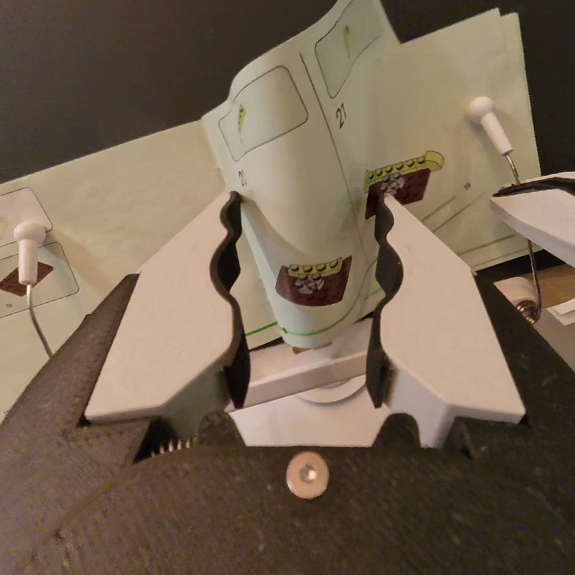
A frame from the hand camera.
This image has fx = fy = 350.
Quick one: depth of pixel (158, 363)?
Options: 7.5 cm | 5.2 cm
7.5 cm
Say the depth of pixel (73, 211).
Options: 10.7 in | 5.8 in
5.8 in
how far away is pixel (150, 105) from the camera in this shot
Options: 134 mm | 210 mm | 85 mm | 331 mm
134 mm
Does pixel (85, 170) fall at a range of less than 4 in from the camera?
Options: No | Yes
No
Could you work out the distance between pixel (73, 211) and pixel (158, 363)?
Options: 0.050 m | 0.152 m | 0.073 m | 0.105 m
0.105 m
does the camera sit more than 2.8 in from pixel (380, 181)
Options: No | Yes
Yes
